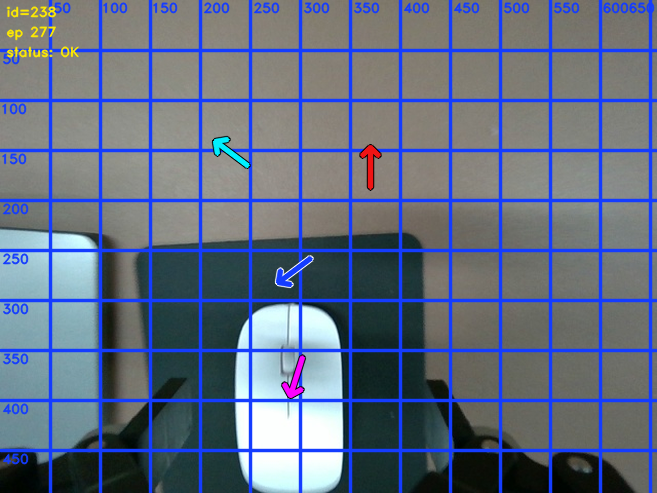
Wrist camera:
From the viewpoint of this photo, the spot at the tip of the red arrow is 8.5 in away.
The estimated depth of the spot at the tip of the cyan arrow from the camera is 8.5 in.
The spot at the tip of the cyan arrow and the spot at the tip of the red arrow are 3.3 in apart.
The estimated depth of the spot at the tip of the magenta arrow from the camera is 8.6 in.
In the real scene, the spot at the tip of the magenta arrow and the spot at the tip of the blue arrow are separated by 2.5 in, point to point.
